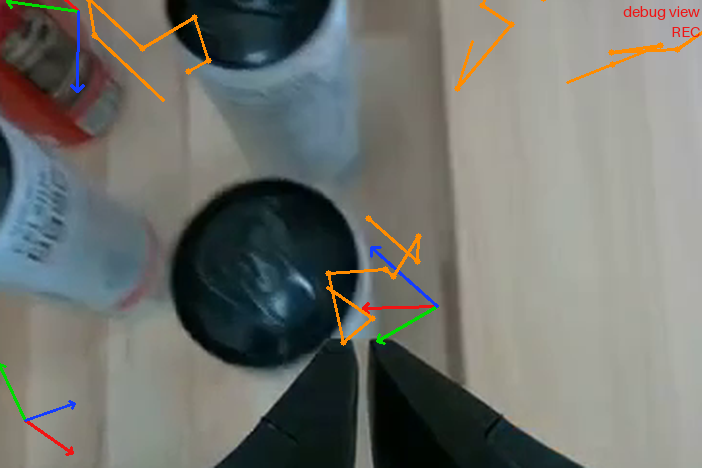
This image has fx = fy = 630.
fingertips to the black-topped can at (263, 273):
3 inches.
